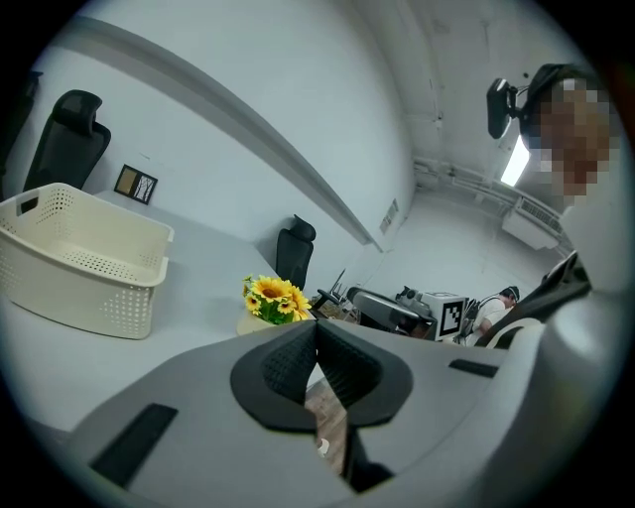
camera-nearest of the spot at pixel x=390, y=242 and the spot at pixel x=239, y=339 ... spot at pixel x=239, y=339
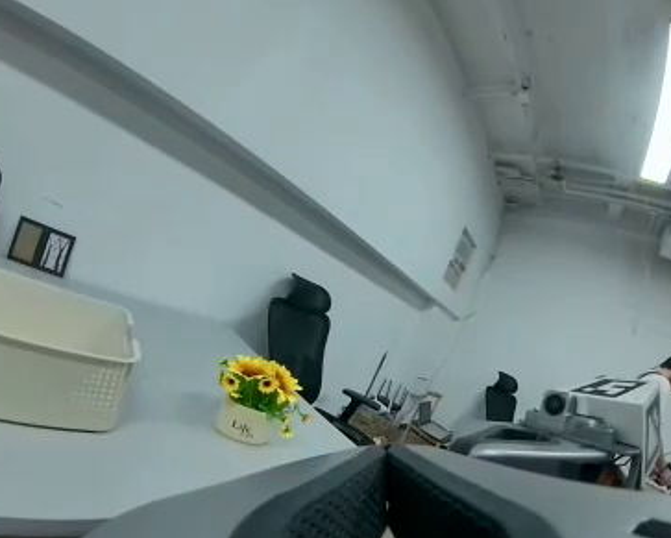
camera-nearest of the spot at pixel x=450, y=165 and the spot at pixel x=435, y=87 ... spot at pixel x=435, y=87
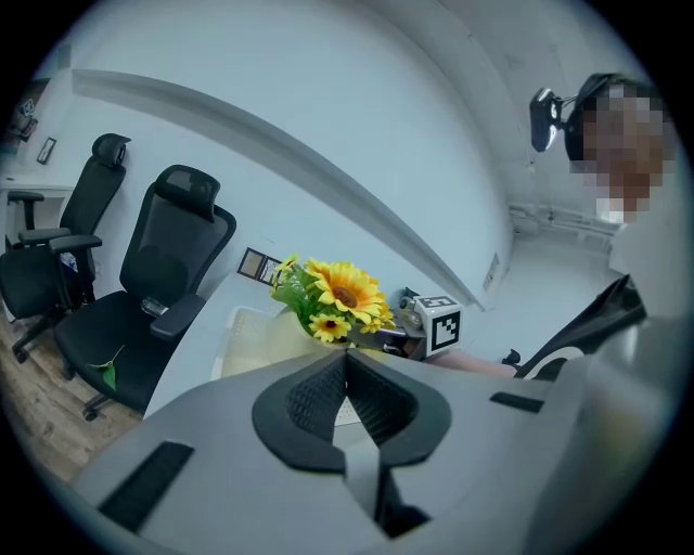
camera-nearest of the spot at pixel x=364, y=126 and the spot at pixel x=382, y=266 ... spot at pixel x=364, y=126
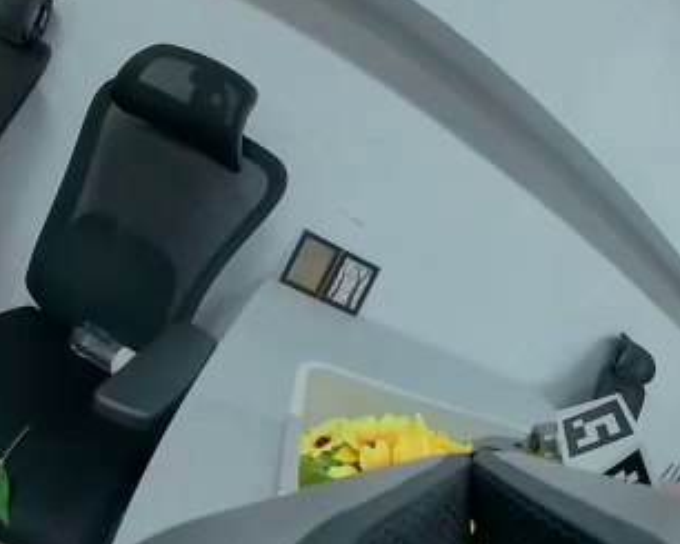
camera-nearest of the spot at pixel x=423, y=38 and the spot at pixel x=672, y=431 ... spot at pixel x=423, y=38
